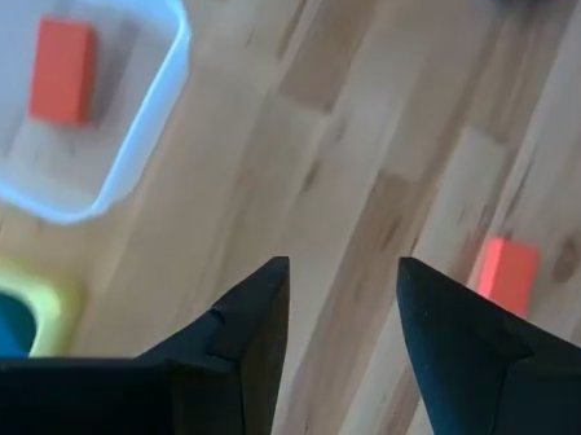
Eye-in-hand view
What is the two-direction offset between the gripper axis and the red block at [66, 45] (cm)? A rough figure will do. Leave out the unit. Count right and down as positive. (-16, -6)
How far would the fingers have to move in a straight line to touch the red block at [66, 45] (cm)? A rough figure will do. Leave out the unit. 24
